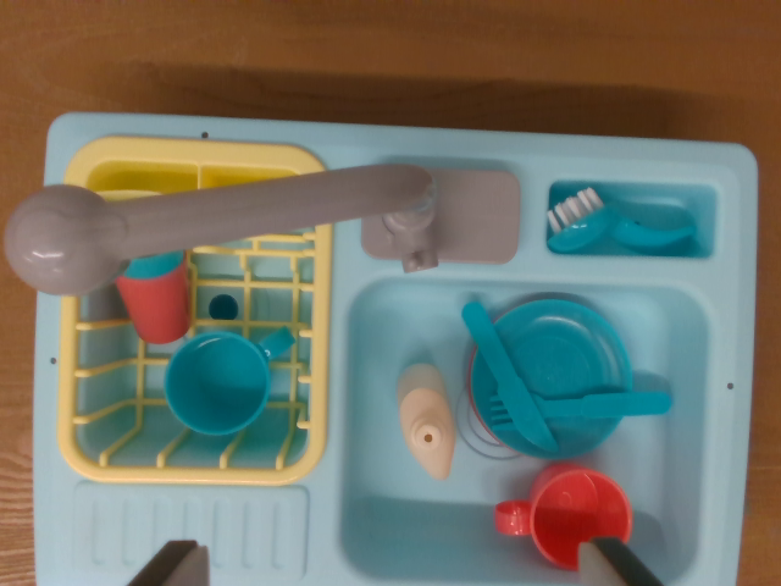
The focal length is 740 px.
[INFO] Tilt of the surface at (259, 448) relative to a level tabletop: 79 deg
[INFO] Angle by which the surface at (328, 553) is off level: 4 deg
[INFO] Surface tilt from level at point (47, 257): 29 deg
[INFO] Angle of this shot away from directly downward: 1 deg
